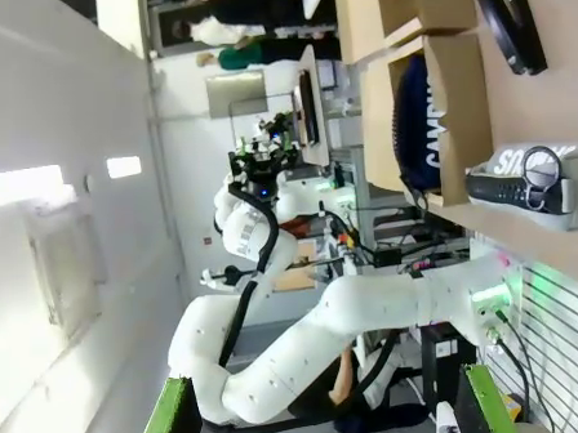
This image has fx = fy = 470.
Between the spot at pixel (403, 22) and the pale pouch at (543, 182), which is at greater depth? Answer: That's the spot at pixel (403, 22).
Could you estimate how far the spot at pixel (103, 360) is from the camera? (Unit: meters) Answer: Estimated at 3.242 m.
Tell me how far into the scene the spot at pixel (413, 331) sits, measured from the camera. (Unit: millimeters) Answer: Maybe 2770 mm.
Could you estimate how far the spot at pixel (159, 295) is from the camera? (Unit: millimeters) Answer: Roughly 4847 mm.
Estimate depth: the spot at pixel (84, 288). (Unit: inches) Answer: Its depth is about 126.8 in.
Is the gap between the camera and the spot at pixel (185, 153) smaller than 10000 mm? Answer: yes
